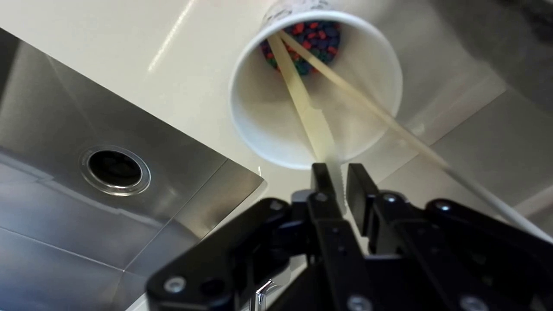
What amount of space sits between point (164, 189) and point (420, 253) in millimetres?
563

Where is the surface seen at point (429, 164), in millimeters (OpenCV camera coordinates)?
(149, 8, 313)

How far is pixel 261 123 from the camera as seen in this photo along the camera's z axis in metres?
0.186

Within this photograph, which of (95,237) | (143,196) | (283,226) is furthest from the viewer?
(95,237)

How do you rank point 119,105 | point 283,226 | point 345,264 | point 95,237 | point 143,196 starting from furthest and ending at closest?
1. point 95,237
2. point 143,196
3. point 119,105
4. point 283,226
5. point 345,264

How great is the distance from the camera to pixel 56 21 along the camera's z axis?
0.792 feet

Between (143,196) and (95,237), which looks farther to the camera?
(95,237)

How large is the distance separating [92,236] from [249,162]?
526 millimetres

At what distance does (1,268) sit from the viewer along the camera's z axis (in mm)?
641

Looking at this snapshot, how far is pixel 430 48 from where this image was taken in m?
0.259

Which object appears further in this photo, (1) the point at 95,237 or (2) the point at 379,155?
(1) the point at 95,237

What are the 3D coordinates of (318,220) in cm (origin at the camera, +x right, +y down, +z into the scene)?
(1.3, 2.1, 10.5)

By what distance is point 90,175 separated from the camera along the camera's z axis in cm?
57.0

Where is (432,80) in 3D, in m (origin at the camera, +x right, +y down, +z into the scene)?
(0.135, -0.067, 0.277)

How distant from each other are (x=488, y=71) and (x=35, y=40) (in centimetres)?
37.3

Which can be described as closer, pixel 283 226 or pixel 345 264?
pixel 345 264

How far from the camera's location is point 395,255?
0.101 metres

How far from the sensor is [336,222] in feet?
0.337

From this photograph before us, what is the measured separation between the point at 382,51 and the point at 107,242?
72.6 centimetres

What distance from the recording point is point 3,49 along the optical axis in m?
0.410

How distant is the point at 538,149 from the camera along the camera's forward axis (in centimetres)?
23.8

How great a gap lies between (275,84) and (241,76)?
0.073 meters

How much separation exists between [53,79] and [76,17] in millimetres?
252
